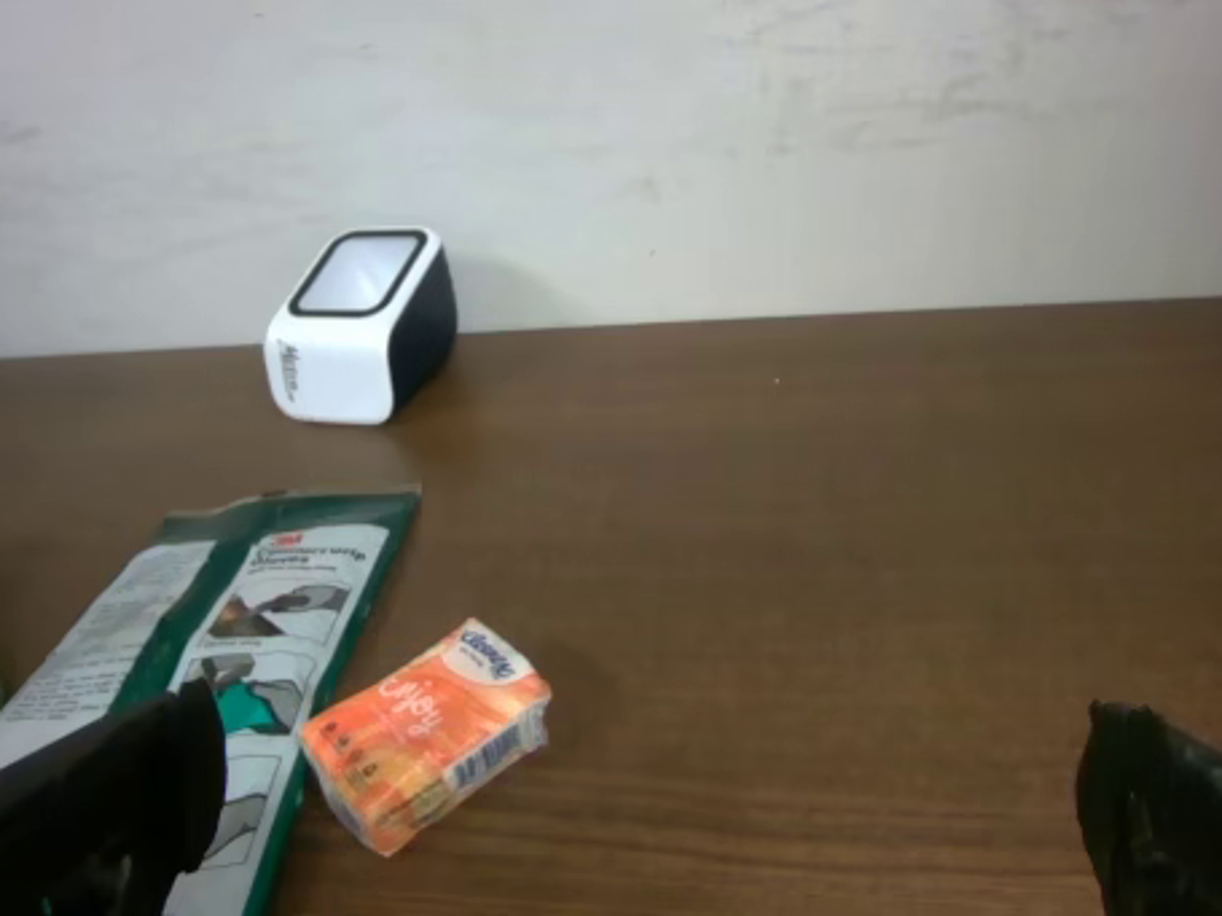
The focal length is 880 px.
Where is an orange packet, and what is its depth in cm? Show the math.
Position in the image: (406, 745)
Opposite edges: (330, 801), (524, 662)
Span in the image = √((524 − 330)² + (801 − 662)²) = 239 px
Real span ≈ 7.5 cm
Distance from the camera = focal length × real span ÷ span in the image = 880 × 7.5 ÷ 239 = 27.6 cm
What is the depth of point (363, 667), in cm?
35.5
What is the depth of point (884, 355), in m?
0.549
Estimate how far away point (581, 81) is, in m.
0.558
